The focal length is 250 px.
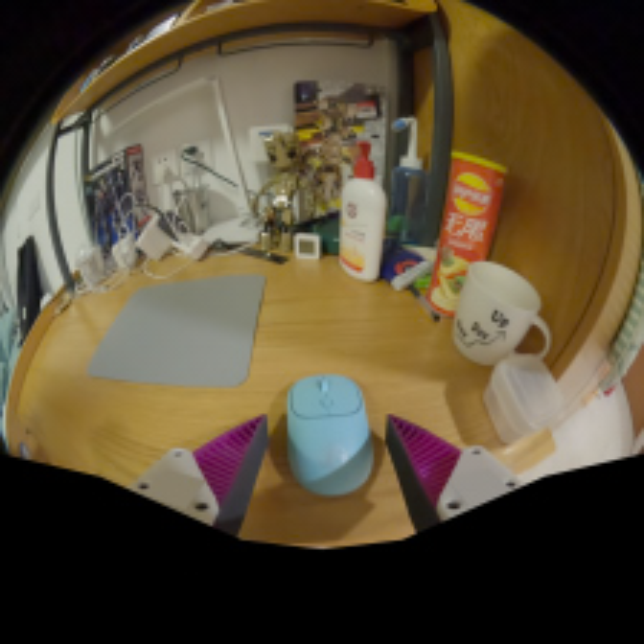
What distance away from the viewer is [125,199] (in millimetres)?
413

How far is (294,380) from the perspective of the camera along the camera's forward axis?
0.782 feet

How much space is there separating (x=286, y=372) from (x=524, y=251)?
314 millimetres

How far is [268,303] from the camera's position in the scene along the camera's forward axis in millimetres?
334

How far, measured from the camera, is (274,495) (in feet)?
0.502

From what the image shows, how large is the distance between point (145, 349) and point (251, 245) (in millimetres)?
290

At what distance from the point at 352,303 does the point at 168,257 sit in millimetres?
431

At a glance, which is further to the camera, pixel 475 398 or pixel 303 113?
pixel 303 113

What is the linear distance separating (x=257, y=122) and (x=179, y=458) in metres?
0.618

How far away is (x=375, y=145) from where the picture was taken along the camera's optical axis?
1.388 feet

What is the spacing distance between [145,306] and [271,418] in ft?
0.978

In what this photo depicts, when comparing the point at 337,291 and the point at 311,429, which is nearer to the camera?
the point at 311,429

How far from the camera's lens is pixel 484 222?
0.708 ft

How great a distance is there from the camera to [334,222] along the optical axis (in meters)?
0.482

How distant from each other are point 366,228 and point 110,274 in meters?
0.604

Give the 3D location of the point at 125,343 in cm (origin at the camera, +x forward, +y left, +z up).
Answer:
(26.9, 27.7, -3.1)

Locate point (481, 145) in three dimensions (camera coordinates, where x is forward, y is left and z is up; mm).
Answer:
(234, -230, 255)

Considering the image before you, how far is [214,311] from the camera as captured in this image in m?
0.319

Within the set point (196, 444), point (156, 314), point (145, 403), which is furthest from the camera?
point (156, 314)

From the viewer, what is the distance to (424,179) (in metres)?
0.368

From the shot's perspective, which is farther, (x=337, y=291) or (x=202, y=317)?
(x=337, y=291)

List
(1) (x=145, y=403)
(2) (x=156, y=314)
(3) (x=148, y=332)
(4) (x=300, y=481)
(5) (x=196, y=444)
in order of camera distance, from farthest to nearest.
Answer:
(2) (x=156, y=314) → (3) (x=148, y=332) → (1) (x=145, y=403) → (5) (x=196, y=444) → (4) (x=300, y=481)

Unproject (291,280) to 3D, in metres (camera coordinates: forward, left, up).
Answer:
(0.376, 0.046, 0.062)
